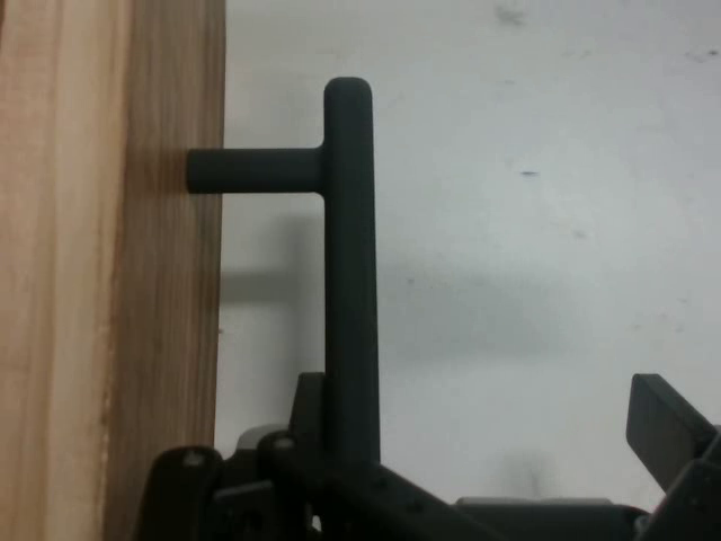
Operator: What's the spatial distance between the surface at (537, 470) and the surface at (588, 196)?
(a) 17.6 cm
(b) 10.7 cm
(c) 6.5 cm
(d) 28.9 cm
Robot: b
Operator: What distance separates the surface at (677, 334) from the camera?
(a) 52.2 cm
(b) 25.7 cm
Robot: b
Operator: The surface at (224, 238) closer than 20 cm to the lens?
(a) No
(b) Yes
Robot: a
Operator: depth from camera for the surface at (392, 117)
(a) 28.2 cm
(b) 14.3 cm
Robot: a
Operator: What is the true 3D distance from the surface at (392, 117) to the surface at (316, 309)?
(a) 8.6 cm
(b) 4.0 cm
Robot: a
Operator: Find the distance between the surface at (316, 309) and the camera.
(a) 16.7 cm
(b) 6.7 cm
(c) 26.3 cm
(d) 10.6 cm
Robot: c
